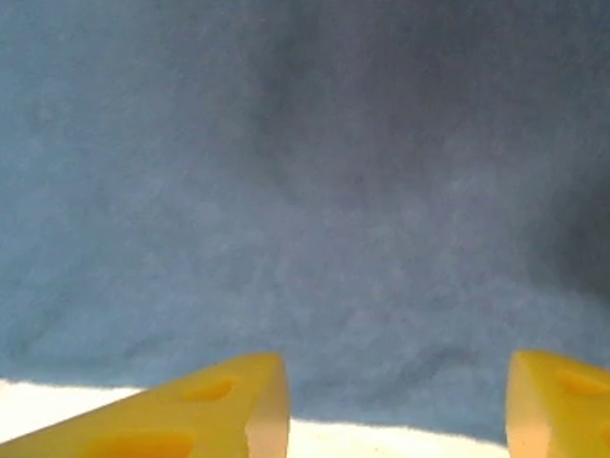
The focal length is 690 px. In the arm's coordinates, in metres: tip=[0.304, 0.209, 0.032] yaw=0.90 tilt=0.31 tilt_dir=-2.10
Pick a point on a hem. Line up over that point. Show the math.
Hem: at (359, 390)
Spot straight below the gripper: (435, 277)
Offset right in the image ≈ -0.014 m
Offset up in the image ≈ -0.033 m
Image right, in the arm's axes = (cos(yaw), sin(yaw)) = (cos(0.90), sin(0.90)) = (0.622, 0.783)
Image up, in the arm's axes = (-sin(yaw), cos(yaw)) = (-0.783, 0.622)
Move = offset right × image right + offset up × image up = -0.014 × (0.622, 0.783) + (-0.033) × (-0.783, 0.622) = (0.017, -0.031) m
New position = tip + move = (0.304, 0.209) + (0.017, -0.031) = (0.321, 0.178) m
Distance to move = √(0.017² + (-0.031)²) = 0.035 m
Lined up before moving (within 0.02 m)? 0.035 ≥ 0.02, so no
